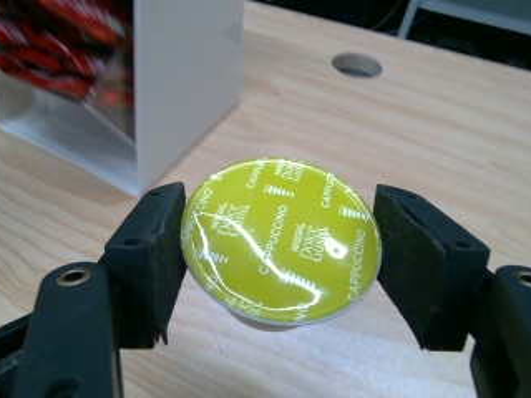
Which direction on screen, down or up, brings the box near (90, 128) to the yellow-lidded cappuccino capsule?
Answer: down
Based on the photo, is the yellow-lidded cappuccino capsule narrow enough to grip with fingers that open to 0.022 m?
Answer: No.
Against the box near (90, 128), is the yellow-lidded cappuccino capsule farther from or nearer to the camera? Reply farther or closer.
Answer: closer
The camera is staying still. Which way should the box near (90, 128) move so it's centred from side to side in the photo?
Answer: right
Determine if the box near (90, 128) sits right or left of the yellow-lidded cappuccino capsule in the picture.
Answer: left
